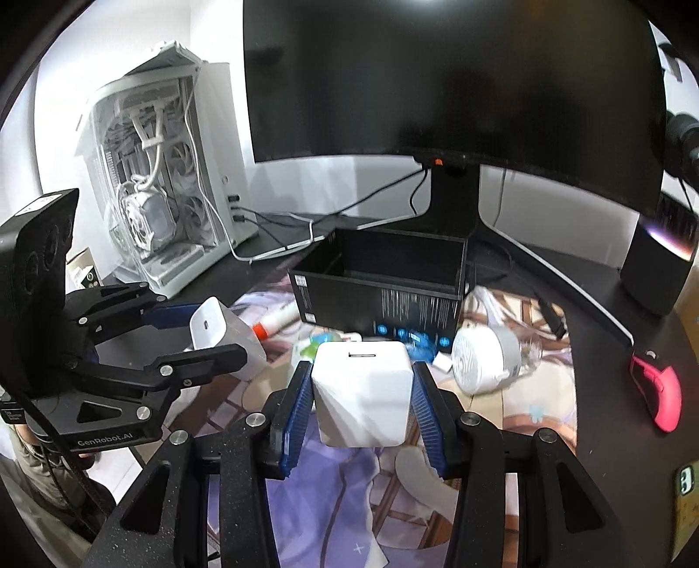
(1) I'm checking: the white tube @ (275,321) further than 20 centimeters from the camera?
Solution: yes
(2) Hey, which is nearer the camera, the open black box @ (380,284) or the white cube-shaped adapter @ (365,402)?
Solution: the white cube-shaped adapter
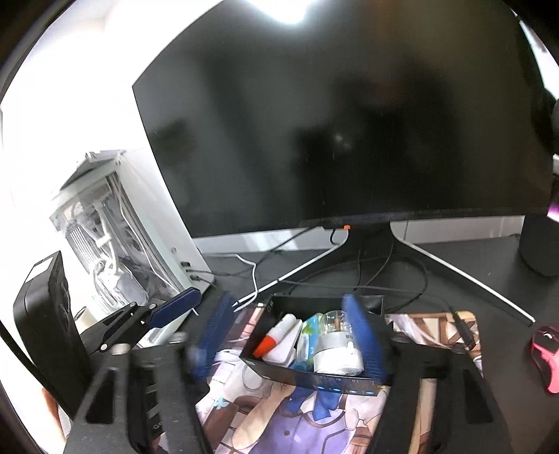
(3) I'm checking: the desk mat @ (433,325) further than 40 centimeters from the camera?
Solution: no
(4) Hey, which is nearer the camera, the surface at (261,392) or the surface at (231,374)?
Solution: the surface at (261,392)
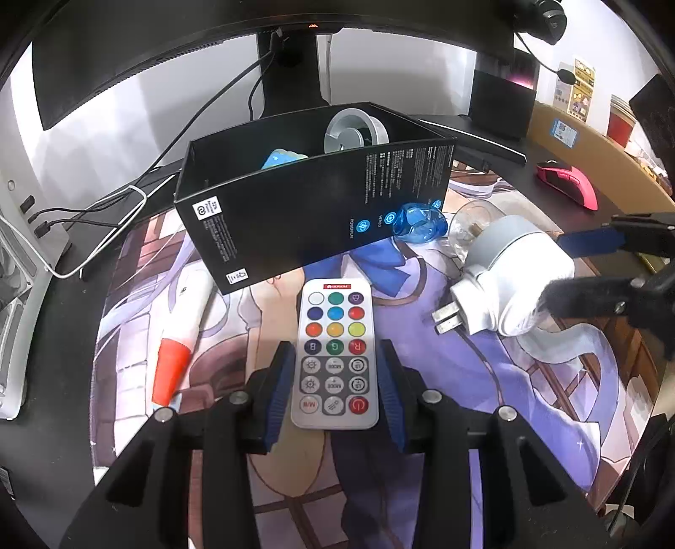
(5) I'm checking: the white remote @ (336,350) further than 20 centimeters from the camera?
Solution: no
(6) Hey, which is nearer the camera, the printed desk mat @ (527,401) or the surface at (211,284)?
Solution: the printed desk mat @ (527,401)
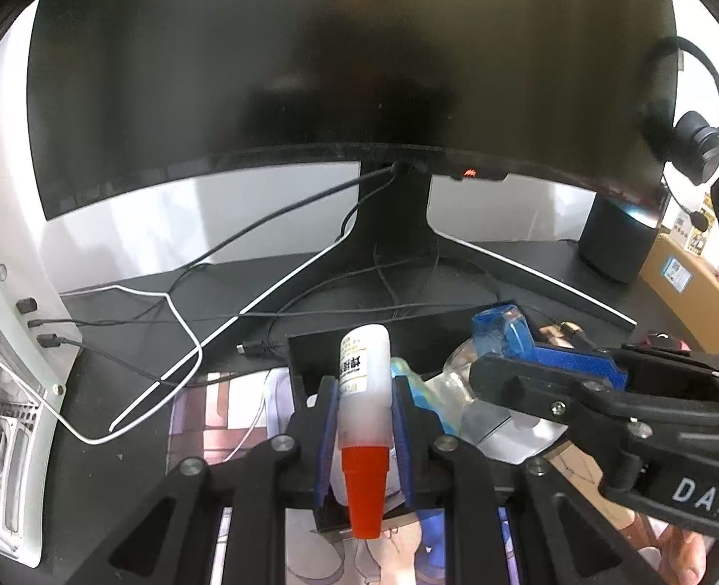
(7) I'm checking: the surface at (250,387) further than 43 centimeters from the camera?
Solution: no
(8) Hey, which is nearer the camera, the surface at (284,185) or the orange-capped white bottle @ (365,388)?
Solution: the orange-capped white bottle @ (365,388)
